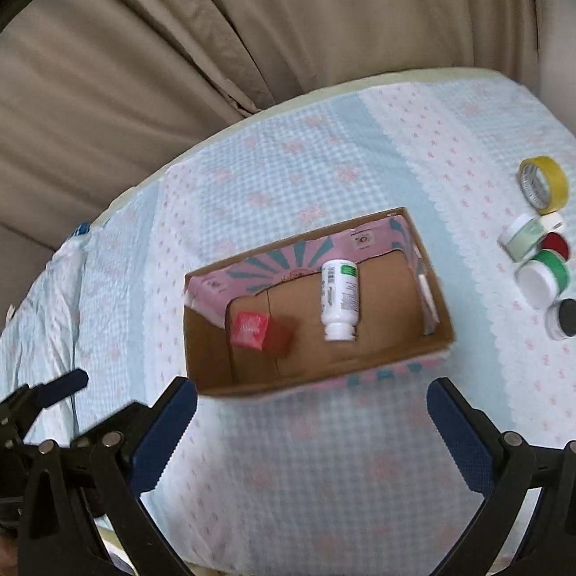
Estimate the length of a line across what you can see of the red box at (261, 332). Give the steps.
True span ≈ 4.1 cm
Endpoints: (257, 349), (266, 314)
Span in pixels = √((266 − 257)² + (349 − 314)²) = 36 px
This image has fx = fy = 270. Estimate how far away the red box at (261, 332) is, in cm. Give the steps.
Depth = focal length × true span ÷ span in pixels = 270 × 4.1 ÷ 36 = 30.8 cm
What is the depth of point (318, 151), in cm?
49.0
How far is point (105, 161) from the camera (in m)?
0.59
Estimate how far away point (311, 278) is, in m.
0.41
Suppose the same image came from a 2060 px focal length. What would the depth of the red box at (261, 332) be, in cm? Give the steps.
Depth = focal length × true span ÷ span in pixels = 2060 × 4.1 ÷ 36 = 234.6 cm
